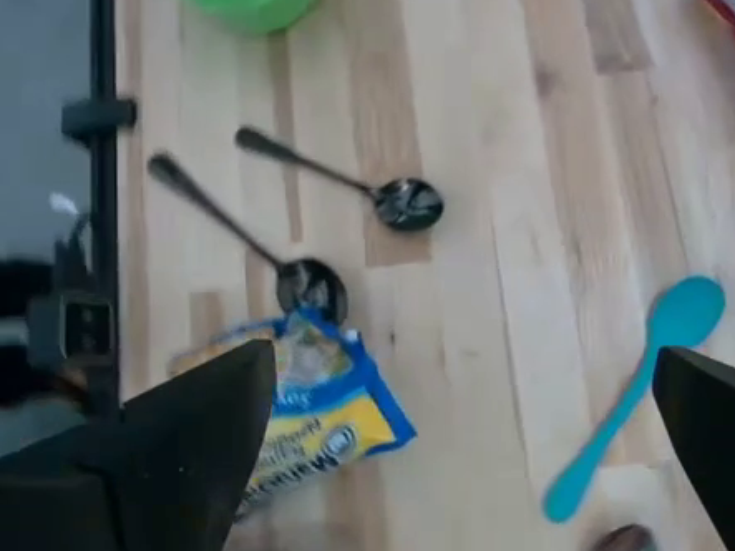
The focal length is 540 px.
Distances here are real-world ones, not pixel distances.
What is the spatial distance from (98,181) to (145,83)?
8.5 centimetres

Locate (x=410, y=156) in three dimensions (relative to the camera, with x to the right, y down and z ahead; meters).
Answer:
(0.032, -0.085, 0.385)

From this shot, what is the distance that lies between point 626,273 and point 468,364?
0.394 ft

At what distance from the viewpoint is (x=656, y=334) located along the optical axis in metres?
0.326

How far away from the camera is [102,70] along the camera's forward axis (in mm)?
451

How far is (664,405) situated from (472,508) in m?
0.269

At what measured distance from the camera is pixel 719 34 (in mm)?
353

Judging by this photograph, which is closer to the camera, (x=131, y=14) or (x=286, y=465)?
(x=286, y=465)

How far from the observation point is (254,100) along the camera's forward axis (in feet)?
1.374

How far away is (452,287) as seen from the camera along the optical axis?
1.191 ft

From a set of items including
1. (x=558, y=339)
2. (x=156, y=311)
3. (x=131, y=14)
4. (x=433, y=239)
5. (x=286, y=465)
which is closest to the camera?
(x=286, y=465)

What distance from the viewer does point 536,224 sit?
14.09 inches

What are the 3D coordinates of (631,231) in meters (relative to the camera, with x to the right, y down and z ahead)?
(0.176, -0.029, 0.344)

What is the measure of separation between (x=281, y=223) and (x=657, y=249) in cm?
26.0

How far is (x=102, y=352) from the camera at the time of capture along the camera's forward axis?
1.259 ft

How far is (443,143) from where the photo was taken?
1.252ft

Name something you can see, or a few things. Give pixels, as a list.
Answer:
- teal spoon [642,387]

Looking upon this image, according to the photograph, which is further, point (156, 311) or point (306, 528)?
point (156, 311)
